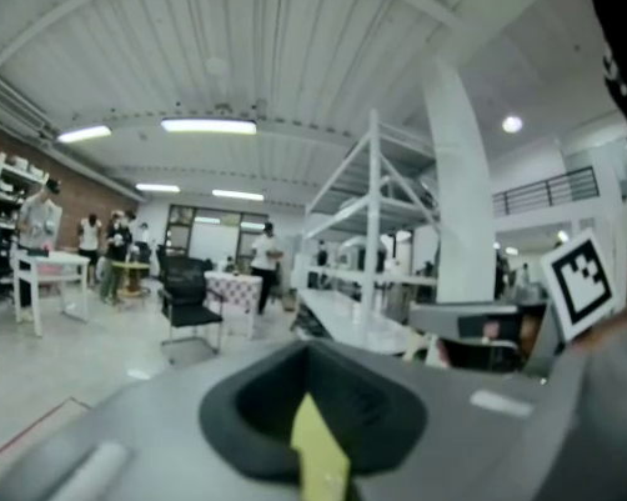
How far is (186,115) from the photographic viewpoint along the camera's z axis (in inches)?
74.72

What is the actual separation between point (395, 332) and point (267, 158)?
10.612ft

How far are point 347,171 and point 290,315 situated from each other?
2789mm

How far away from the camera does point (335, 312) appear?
5.503 ft

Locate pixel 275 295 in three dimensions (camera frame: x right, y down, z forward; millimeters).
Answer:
(-1046, 1249, 5058)

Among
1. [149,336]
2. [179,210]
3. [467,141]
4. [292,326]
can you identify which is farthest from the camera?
[179,210]

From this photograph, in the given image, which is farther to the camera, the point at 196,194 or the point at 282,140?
the point at 196,194

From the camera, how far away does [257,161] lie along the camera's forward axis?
324.4 cm

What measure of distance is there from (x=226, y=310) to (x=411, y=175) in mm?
3327

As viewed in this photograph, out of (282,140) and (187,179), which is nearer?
(282,140)

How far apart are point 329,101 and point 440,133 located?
139.7 centimetres

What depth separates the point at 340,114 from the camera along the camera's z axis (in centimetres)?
197.1

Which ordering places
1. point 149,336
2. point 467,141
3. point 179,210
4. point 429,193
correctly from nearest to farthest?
point 467,141 < point 429,193 < point 149,336 < point 179,210

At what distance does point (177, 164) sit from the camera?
3229mm

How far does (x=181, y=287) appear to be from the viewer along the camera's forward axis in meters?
1.56

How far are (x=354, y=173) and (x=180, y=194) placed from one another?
4.72m

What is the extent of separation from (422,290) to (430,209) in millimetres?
2703

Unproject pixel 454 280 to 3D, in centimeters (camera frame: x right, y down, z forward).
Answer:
(72.0, 15.4, 84.3)

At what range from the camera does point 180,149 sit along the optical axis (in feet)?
8.85

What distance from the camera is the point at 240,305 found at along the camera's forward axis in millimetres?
2051

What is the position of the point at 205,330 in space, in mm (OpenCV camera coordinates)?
(-1376, 1036, 2103)

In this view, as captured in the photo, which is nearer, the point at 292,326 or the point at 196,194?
the point at 292,326

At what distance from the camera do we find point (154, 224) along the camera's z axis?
3.97m
